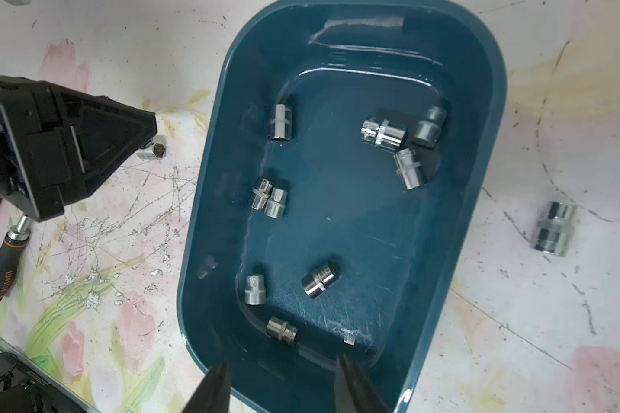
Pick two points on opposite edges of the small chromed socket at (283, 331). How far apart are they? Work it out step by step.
Actual size ≈ 2.6 cm
Edges: (267, 324), (297, 337)
Size in the image = √((297 − 267)² + (337 − 324)²) = 33 px
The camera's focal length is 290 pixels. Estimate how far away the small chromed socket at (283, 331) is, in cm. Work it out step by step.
Distance from the camera = focal length × actual size ÷ size in the image = 290 × 2.6 ÷ 33 = 22.8 cm
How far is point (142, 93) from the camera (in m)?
0.32
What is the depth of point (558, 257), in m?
0.18
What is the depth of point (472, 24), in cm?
14.0
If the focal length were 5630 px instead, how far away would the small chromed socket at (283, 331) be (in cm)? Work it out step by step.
Distance from the camera = focal length × actual size ÷ size in the image = 5630 × 2.6 ÷ 33 = 443.6 cm
